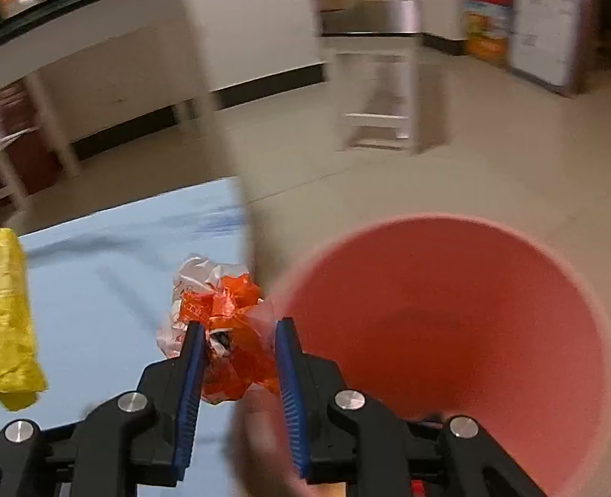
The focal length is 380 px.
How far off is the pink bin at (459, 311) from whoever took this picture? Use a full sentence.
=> The z-distance from the camera to the pink bin at (459, 311) is 11.9 in.
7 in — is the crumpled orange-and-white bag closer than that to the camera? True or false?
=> true
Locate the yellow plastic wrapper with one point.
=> (5, 311)
